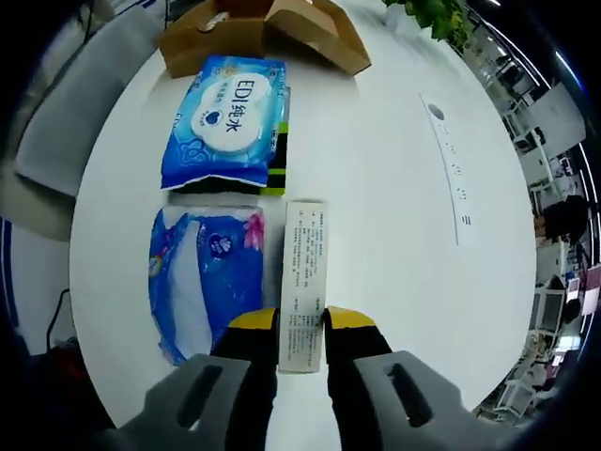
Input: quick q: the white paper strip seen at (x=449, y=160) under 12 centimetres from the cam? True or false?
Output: False
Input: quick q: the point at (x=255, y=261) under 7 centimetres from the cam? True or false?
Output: False
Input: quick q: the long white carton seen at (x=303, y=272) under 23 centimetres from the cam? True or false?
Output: True
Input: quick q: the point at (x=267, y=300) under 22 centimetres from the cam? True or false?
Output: True
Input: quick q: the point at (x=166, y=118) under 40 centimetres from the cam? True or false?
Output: True
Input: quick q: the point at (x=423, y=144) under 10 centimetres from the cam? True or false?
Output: False
